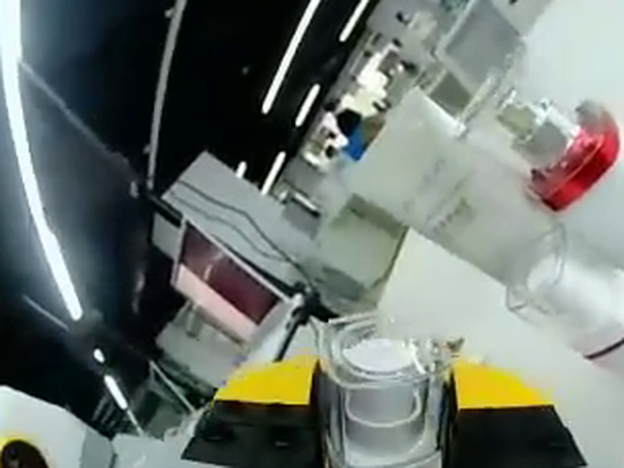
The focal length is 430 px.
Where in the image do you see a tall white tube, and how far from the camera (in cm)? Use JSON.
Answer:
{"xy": [434, 173], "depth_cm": 16.8}

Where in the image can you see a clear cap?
(376, 413)

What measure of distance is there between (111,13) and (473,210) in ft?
9.716

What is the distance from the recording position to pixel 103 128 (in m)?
3.205

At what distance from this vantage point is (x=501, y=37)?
1703 millimetres

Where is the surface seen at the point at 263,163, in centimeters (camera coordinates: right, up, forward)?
(-66.7, 94.9, 587.1)

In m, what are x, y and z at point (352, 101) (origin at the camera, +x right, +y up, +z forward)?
(0.482, 1.642, 5.208)

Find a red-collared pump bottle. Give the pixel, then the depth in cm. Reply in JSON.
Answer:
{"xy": [610, 183], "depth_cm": 12.3}

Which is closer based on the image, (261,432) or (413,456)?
(261,432)

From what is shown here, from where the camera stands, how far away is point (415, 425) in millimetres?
100

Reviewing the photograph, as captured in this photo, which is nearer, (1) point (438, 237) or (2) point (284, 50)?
(1) point (438, 237)

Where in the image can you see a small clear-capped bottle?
[596,319]

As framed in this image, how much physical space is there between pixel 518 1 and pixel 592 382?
7.619ft

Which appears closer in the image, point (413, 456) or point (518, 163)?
point (413, 456)

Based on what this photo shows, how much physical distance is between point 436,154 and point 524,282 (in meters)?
0.060

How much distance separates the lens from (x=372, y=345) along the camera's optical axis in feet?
0.359

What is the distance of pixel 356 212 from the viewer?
423.5cm

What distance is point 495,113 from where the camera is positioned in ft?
0.448

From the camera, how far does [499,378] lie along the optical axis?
0.094 meters

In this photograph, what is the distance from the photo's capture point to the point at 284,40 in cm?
474.9

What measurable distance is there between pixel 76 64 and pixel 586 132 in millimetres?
3052
